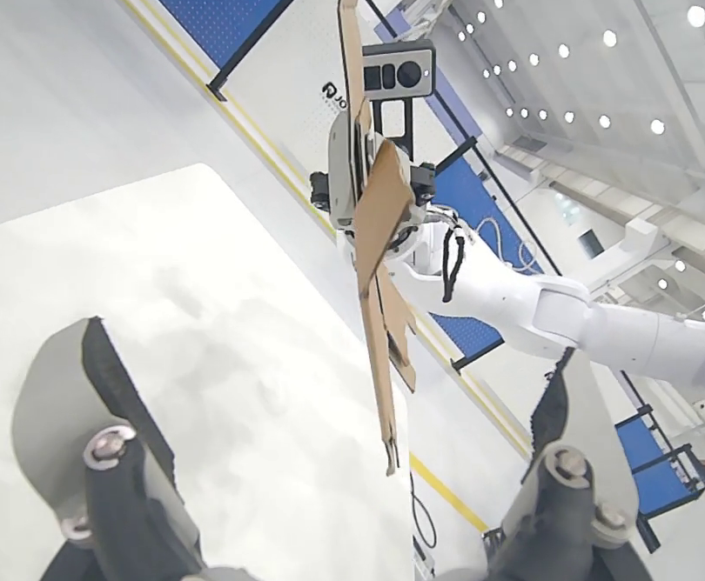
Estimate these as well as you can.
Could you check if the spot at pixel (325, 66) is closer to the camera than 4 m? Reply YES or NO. YES
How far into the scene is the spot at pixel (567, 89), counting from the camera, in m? about 6.68 m
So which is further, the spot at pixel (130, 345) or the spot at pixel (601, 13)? the spot at pixel (601, 13)
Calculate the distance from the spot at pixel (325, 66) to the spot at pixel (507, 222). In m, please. about 1.66 m
